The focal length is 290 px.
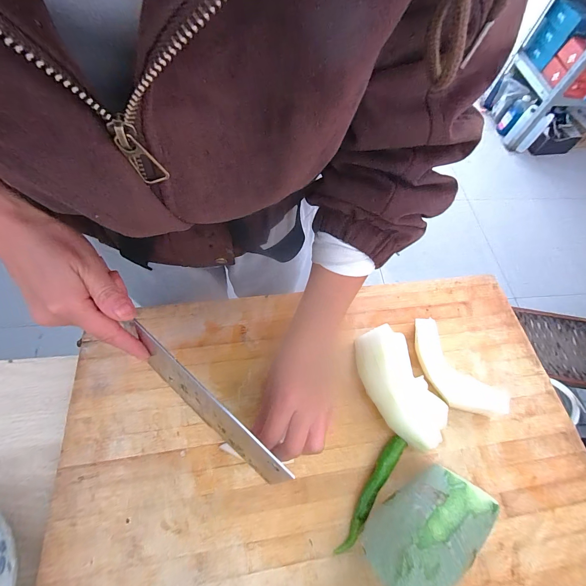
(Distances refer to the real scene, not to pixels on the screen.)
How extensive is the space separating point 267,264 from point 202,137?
0.309 metres

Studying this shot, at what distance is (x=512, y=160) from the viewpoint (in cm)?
177.9

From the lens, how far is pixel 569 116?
1610 mm

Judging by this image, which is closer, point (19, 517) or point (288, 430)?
point (288, 430)

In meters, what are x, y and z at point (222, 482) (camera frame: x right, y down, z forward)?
(-0.071, 0.192, 0.296)

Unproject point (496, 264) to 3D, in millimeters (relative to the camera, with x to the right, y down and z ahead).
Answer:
(887, -125, 1276)

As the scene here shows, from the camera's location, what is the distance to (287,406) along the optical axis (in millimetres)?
252

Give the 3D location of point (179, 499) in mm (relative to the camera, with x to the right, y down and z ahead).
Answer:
(-110, 201, 285)

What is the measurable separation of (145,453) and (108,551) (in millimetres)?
79

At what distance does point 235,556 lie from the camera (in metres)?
0.270

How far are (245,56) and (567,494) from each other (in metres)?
0.480

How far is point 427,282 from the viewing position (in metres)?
0.420

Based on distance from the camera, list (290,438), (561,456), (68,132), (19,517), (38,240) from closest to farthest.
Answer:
1. (68,132)
2. (38,240)
3. (290,438)
4. (19,517)
5. (561,456)

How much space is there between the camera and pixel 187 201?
0.565 feet

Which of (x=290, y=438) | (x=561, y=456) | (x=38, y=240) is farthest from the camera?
(x=561, y=456)

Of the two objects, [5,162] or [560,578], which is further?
[560,578]

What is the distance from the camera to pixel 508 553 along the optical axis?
282 millimetres

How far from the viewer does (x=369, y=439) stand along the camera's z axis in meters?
0.323

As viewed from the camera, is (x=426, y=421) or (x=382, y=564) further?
(x=426, y=421)

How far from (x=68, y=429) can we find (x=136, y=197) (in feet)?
0.960

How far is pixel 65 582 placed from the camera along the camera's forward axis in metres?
0.252

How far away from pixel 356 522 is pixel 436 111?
0.352 metres

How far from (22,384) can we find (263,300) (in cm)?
29.6
